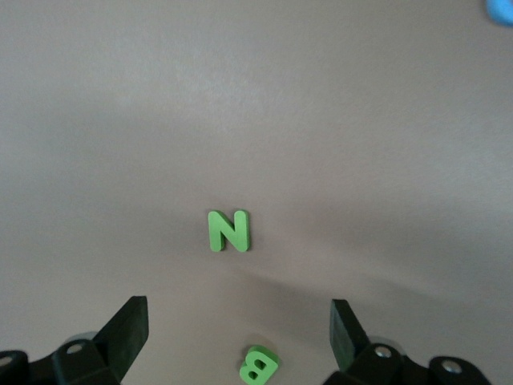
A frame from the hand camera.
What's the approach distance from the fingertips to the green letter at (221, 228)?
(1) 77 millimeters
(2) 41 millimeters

(1) 77 millimeters

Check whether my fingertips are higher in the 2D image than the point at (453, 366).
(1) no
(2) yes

(2) yes

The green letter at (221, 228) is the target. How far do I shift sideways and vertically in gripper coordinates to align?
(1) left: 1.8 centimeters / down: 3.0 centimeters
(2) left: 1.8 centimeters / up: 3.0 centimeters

(2) left: 1.8 centimeters / up: 3.0 centimeters

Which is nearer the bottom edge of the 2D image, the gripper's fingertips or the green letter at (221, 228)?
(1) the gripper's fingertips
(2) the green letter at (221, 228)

(1) the gripper's fingertips

